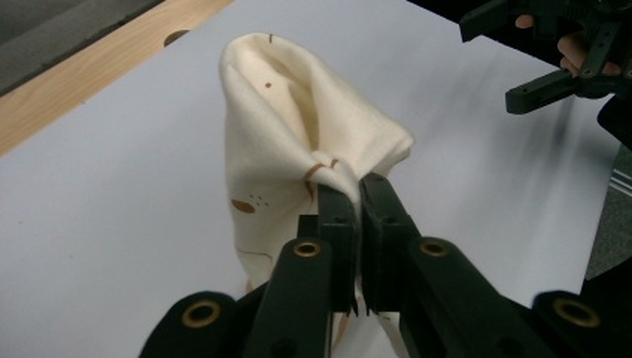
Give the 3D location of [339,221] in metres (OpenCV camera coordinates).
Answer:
(0.006, 0.011, 0.081)

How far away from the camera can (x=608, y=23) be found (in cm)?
21.9

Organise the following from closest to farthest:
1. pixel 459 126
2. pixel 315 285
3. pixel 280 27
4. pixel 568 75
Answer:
pixel 315 285, pixel 568 75, pixel 459 126, pixel 280 27

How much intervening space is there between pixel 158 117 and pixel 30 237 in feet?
0.50

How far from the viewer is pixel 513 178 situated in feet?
1.08

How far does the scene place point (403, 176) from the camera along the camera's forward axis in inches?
12.76

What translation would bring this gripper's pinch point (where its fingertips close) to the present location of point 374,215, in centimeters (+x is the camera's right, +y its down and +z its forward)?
(0.5, 0.2, -3.1)

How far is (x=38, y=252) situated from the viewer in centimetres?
26.5

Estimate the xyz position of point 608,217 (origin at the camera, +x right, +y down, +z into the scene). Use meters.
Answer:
(1.007, 0.130, 1.105)

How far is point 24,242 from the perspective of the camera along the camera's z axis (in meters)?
0.27

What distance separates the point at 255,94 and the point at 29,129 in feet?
1.20

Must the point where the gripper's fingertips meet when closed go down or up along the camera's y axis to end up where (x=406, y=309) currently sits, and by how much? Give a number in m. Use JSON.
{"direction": "down", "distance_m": 0.023}

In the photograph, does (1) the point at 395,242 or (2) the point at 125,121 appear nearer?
(1) the point at 395,242

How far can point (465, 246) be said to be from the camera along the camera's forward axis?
29.3cm

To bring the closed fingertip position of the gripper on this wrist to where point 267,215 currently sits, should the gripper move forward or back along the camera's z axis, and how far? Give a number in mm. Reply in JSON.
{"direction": "forward", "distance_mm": 28}

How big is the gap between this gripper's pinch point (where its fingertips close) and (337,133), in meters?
0.02

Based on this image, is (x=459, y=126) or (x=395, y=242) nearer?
(x=395, y=242)

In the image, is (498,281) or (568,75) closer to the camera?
(568,75)

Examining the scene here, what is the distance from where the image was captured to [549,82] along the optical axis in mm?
217

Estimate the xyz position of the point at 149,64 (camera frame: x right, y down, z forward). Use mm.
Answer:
(-192, -132, 371)

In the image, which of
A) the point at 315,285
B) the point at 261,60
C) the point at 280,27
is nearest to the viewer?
the point at 315,285

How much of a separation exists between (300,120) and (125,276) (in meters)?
0.22

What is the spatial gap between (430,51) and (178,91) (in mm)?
313

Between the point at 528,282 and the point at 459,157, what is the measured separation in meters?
0.13

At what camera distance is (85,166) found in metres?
0.30

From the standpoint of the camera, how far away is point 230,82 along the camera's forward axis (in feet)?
0.38

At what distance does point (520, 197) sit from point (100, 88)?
1.561 feet
